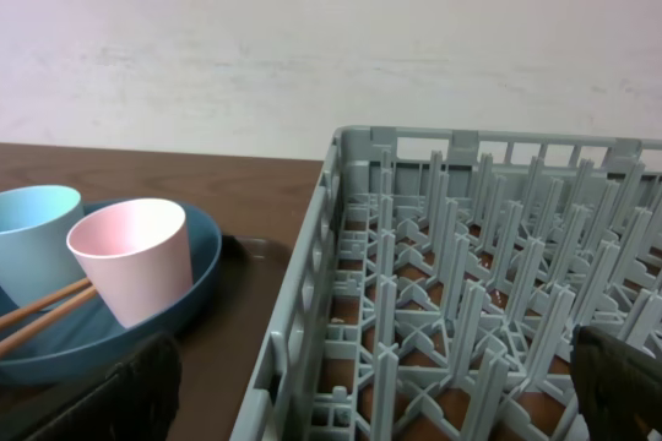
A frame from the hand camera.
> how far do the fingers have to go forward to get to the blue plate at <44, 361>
Approx. 10.4 centimeters.
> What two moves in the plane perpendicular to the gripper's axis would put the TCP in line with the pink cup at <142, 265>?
It's 14.9 centimeters left and 6.5 centimeters down.
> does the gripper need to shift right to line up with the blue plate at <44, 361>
no
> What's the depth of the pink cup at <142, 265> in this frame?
I'd say 26.1 centimeters.
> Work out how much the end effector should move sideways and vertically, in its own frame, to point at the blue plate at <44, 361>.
You'd move 19.1 centimeters left and 10.3 centimeters down.
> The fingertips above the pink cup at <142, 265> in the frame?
No.
